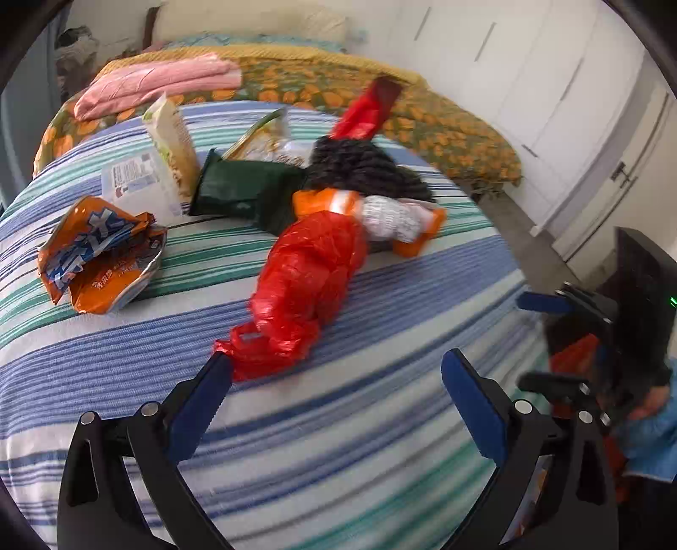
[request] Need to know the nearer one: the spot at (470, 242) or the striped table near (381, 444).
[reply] The striped table near (381, 444)
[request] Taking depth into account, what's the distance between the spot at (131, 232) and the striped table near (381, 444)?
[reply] 178 millimeters
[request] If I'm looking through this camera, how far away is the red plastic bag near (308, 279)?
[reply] 115 millimeters
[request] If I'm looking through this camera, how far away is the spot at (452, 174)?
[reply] 693 millimeters
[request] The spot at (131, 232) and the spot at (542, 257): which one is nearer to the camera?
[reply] The spot at (131, 232)
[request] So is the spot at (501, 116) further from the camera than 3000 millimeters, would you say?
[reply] No
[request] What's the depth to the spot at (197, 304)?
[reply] 134 millimeters
